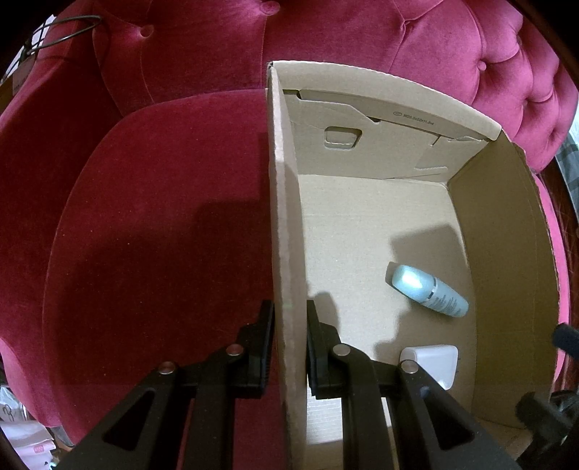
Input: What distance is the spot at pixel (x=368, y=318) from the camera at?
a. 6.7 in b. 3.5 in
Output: a
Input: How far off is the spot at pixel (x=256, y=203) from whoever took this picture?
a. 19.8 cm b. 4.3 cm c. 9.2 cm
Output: a
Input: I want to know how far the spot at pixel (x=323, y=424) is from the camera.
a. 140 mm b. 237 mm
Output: a
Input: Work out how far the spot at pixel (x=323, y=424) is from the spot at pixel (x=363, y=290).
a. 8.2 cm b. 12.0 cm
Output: b
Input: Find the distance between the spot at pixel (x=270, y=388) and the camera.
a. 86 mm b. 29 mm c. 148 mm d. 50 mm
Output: c
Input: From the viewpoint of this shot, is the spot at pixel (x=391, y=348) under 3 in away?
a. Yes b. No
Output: b
